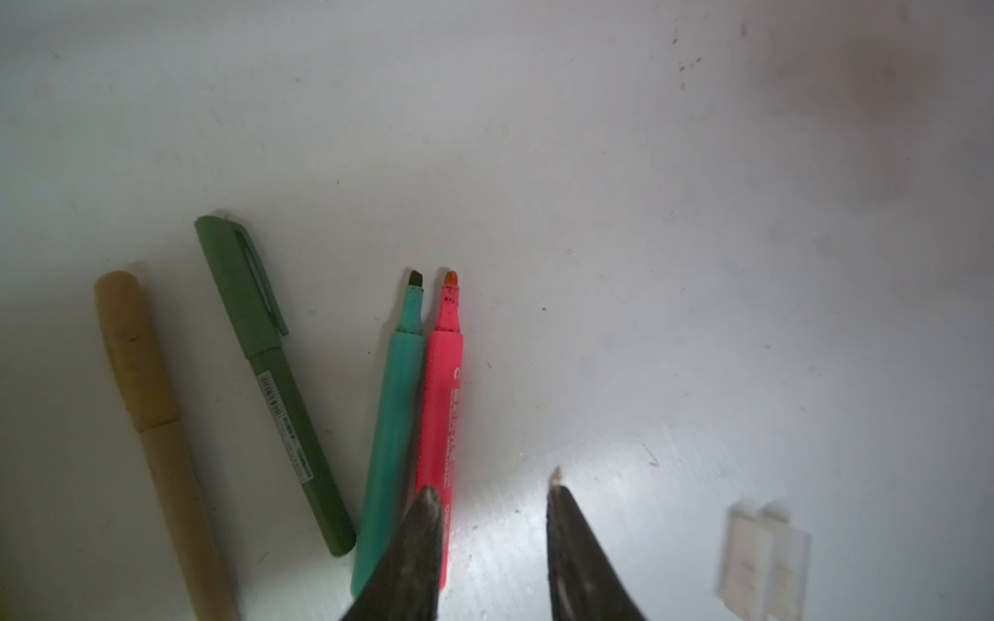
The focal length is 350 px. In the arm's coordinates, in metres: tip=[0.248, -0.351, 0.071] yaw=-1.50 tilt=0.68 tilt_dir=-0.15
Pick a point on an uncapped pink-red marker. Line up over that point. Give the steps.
Uncapped pink-red marker: pixel (444, 409)
Spot straight below the gripper: (473, 459)
Gap right in the picture ≈ -0.014 m
Gap up in the picture ≈ 0.021 m
Picture right, in the arm's axes = (cos(yaw), sin(yaw)) = (cos(-1.50), sin(-1.50)) = (0.071, -0.997)
Picture up, in the arm's axes = (-sin(yaw), cos(yaw)) = (0.997, 0.071)
Move = gap right * picture right + gap up * picture up = -0.014 * (0.071, -0.997) + 0.021 * (0.997, 0.071) = (0.020, 0.015) m
Target = tip + move = (0.248, -0.351) + (0.020, 0.015) = (0.268, -0.336) m
Distance to move = sqrt(0.020^2 + 0.015^2) = 0.025 m
Lined up before the move (within 0.02 m)? 0.025 >= 0.02, so no
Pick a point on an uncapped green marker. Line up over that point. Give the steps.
Uncapped green marker: pixel (392, 429)
Spot straight below the gripper: (473, 459)
Gap right in the picture ≈ -0.034 m
Gap up in the picture ≈ 0.013 m
Picture right, in the arm's axes = (cos(yaw), sin(yaw)) = (cos(-1.50), sin(-1.50)) = (0.071, -0.997)
Picture up, in the arm's axes = (-sin(yaw), cos(yaw)) = (0.997, 0.071)
Move = gap right * picture right + gap up * picture up = -0.034 * (0.071, -0.997) + 0.013 * (0.997, 0.071) = (0.011, 0.035) m
Target = tip + move = (0.248, -0.351) + (0.011, 0.035) = (0.259, -0.316) m
Distance to move = sqrt(0.011^2 + 0.035^2) = 0.037 m
Lined up before the move (within 0.02 m)? 0.037 >= 0.02, so no
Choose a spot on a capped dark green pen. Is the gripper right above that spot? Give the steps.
Capped dark green pen: pixel (269, 376)
Spot straight below the gripper: (473, 459)
Gap right in the picture ≈ -0.081 m
Gap up in the picture ≈ 0.033 m
Picture right, in the arm's axes = (cos(yaw), sin(yaw)) = (cos(-1.50), sin(-1.50)) = (0.071, -0.997)
Picture up, in the arm's axes = (-sin(yaw), cos(yaw)) = (0.997, 0.071)
Move = gap right * picture right + gap up * picture up = -0.081 * (0.071, -0.997) + 0.033 * (0.997, 0.071) = (0.027, 0.083) m
Target = tip + move = (0.248, -0.351) + (0.027, 0.083) = (0.275, -0.268) m
Distance to move = sqrt(0.027^2 + 0.083^2) = 0.087 m
Lined up (within 0.02 m)? 0.087 >= 0.02, so no
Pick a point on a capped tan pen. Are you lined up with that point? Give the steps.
Capped tan pen: pixel (145, 419)
Spot straight below the gripper: (473, 459)
Gap right in the picture ≈ -0.122 m
Gap up in the picture ≈ 0.018 m
Picture right, in the arm's axes = (cos(yaw), sin(yaw)) = (cos(-1.50), sin(-1.50)) = (0.071, -0.997)
Picture up, in the arm's axes = (-sin(yaw), cos(yaw)) = (0.997, 0.071)
Move = gap right * picture right + gap up * picture up = -0.122 * (0.071, -0.997) + 0.018 * (0.997, 0.071) = (0.009, 0.123) m
Target = tip + move = (0.248, -0.351) + (0.009, 0.123) = (0.257, -0.228) m
Distance to move = sqrt(0.009^2 + 0.123^2) = 0.123 m
Lined up (within 0.02 m)? 0.123 >= 0.02, so no
